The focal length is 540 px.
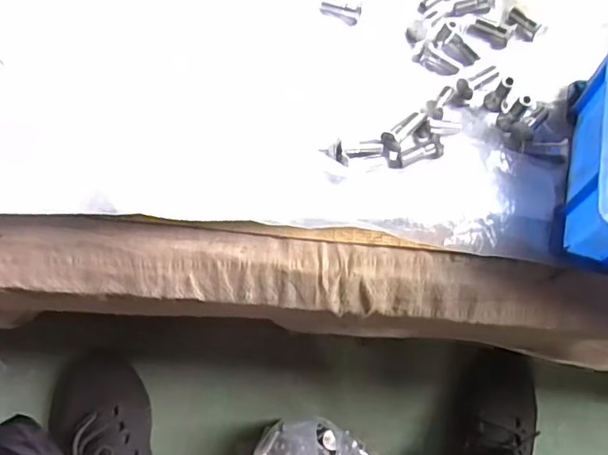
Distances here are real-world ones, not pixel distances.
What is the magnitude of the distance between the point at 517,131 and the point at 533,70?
0.216 feet

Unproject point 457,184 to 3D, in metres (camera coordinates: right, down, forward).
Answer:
(0.112, -0.032, 0.391)

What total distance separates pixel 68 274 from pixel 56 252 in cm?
1.8

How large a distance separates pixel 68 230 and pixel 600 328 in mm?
407

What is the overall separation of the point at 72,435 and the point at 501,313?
0.469 metres

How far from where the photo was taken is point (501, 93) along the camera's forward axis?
1.379 feet

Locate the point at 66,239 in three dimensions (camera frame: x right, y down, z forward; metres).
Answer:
(-0.170, 0.008, 0.401)

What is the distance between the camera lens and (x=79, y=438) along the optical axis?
23.00 inches

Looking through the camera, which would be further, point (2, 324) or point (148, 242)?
point (2, 324)

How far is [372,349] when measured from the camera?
0.672 m

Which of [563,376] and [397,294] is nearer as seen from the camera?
[397,294]

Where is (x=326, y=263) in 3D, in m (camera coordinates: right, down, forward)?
(0.017, 0.026, 0.397)

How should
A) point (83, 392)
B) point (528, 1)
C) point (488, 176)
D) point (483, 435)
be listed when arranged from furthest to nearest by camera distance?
1. point (83, 392)
2. point (483, 435)
3. point (528, 1)
4. point (488, 176)

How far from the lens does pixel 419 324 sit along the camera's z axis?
0.584 meters

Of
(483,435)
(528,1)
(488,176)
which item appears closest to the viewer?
(488,176)

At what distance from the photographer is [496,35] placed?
0.451 m

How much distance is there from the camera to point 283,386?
672 mm

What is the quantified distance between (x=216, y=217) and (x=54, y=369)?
42.0cm

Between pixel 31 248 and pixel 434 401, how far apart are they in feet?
1.536

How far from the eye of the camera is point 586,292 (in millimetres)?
397

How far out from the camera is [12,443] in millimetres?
462

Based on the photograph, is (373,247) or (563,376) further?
(563,376)

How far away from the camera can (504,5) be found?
1.547 ft
